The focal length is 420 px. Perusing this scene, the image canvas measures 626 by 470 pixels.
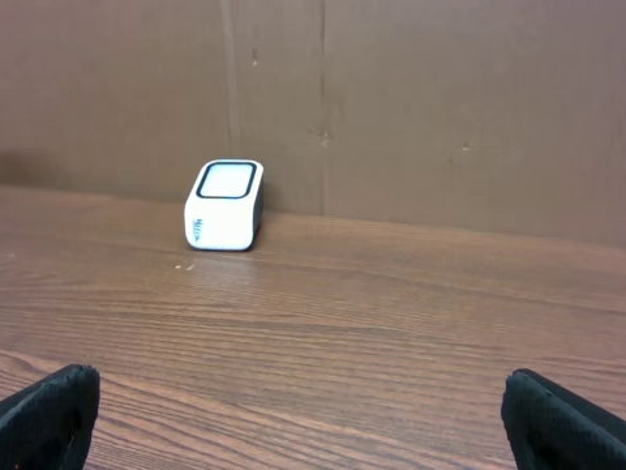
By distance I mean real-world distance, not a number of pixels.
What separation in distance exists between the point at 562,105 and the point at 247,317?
1.436 ft

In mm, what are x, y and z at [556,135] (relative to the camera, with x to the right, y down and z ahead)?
(295, -121, 517)

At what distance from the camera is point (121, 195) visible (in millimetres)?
746

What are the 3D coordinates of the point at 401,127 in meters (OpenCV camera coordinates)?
(0.117, -0.143, 0.565)

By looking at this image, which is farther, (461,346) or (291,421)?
(461,346)

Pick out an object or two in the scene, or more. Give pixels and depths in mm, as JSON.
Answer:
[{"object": "scanner", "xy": [226, 204], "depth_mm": 526}, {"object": "brown cardboard wall", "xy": [411, 105], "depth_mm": 549}]

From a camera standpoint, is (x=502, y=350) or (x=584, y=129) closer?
(x=502, y=350)

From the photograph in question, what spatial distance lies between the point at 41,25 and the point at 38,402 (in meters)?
0.785

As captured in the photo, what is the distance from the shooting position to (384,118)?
22.27 inches

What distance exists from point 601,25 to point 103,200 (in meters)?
0.740

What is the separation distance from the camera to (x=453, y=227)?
60.5 centimetres

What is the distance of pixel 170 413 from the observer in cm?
31.4

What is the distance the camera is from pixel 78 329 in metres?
0.405

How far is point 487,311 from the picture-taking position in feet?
1.402

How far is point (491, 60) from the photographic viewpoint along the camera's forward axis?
19.79 inches

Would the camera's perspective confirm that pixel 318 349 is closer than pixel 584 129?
Yes

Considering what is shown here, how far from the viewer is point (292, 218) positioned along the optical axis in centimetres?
64.0

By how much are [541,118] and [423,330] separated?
0.311 meters
